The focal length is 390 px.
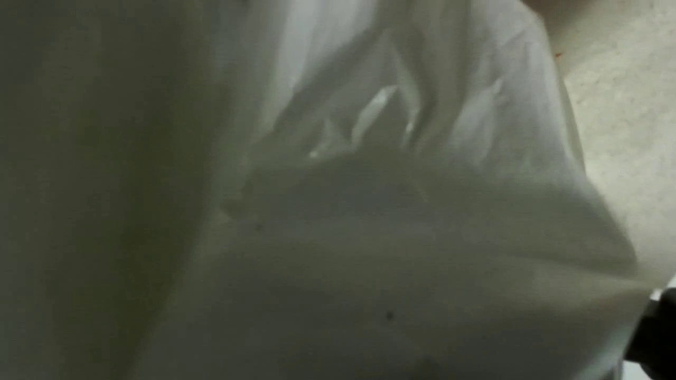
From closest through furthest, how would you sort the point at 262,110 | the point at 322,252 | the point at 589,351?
the point at 589,351 < the point at 322,252 < the point at 262,110

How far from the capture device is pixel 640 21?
120mm

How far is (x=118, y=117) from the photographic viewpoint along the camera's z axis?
13.3 cm

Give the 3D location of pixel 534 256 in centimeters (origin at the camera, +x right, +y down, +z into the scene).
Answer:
(5.2, 1.7, 10.4)

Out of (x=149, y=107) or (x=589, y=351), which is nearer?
(x=589, y=351)

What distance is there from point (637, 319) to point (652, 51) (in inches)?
3.16

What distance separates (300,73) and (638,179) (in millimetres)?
113

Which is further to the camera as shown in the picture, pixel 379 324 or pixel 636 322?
pixel 636 322

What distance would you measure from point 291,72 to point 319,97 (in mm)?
13

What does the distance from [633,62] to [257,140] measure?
0.391ft

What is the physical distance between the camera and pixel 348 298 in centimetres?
9.8

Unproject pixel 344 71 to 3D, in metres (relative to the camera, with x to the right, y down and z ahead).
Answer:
(0.001, -0.039, 0.125)

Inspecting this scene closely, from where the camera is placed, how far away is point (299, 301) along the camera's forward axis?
0.10 m

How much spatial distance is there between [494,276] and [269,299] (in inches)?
2.38

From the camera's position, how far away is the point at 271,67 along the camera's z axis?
0.13 m

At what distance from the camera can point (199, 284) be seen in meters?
0.11

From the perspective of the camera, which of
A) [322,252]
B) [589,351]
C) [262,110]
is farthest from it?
[262,110]

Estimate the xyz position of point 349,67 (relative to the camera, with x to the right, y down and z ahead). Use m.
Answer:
(0.003, -0.040, 0.125)

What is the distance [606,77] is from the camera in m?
0.12

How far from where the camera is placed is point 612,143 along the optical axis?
4.83 inches

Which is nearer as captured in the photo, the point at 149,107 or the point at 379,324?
the point at 379,324

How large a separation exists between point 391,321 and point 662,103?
0.11 metres

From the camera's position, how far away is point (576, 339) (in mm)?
85
